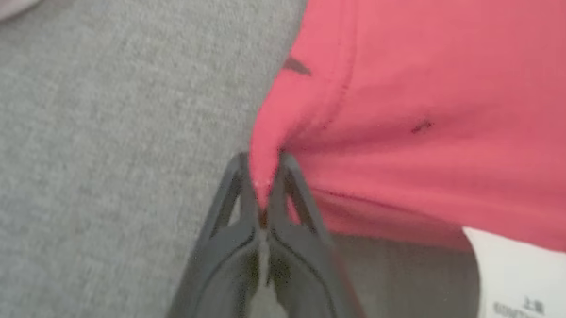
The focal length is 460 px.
> What's the range from the camera to the spot at pixel (201, 147), in centimeters?
13.2 cm
> is the spot at pixel (1, 223) more distant from the lens than the spot at pixel (224, 121)
no
> How far off is the spot at pixel (172, 151) from whoever took this picture, in centimeters?
12.9 cm
> Straight-line distance, the spot at pixel (201, 147) to the spot at pixel (224, 121), in centimeters?
1.2 cm
